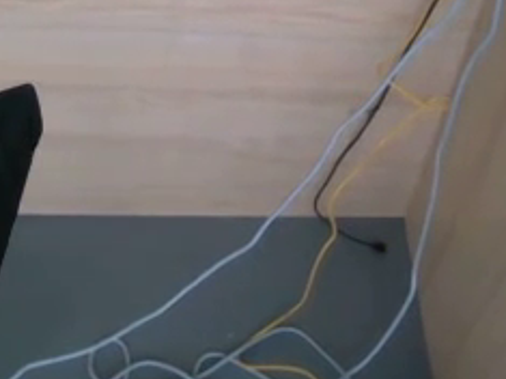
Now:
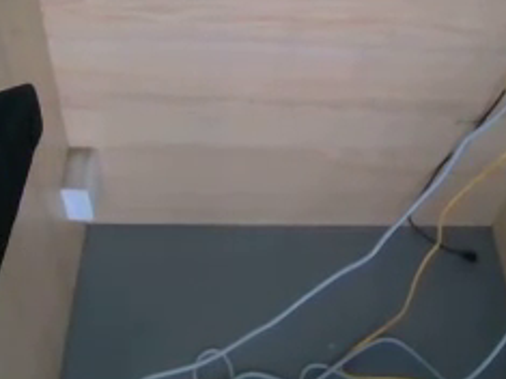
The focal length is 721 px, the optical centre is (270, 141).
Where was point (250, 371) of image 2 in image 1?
[146, 359]
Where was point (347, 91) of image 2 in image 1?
[235, 79]
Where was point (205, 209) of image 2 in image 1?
[113, 199]
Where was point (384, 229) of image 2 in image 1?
[294, 220]
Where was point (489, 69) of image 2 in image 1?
[374, 58]
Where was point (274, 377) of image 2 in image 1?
[168, 366]
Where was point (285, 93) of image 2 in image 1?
[172, 82]
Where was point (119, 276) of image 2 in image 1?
[24, 264]
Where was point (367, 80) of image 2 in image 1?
[252, 69]
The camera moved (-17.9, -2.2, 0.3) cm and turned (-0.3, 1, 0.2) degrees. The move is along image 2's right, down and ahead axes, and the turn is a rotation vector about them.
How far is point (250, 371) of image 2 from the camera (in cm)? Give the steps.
Match in image 1: (146, 359)
Lens distortion: small
Without the rotation = (146, 359) rotated by (0.3, -1, -0.2) degrees = (134, 356)
Shift in x = 134 − 250 = -116 px
Pixels from centre = 134 − 270 = -136 px
Depth = (focal length × move right − pixels from centre × move ahead) / shift = (721 × (-17.9) − (-136) × 0.3) / (-116) = (-12905.9 − (-40.8)) / (-116) = -12865.1 / (-116) = 110.9 cm
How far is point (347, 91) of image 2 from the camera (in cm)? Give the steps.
Match in image 1: (235, 79)
Lens distortion: small
Without the rotation = (235, 79) rotated by (0.3, -1, -0.2) degrees = (222, 75)
Shift in x = 222 − 347 = -125 px
Pixels from centre = 222 − 270 = -48 px
Depth = (focal length × move right − pixels from centre × move ahead) / shift = (721 × (-17.9) − (-48) × 0.3) / (-125) = (-12905.9 − (-14.4)) / (-125) = -12891.5 / (-125) = 103.1 cm
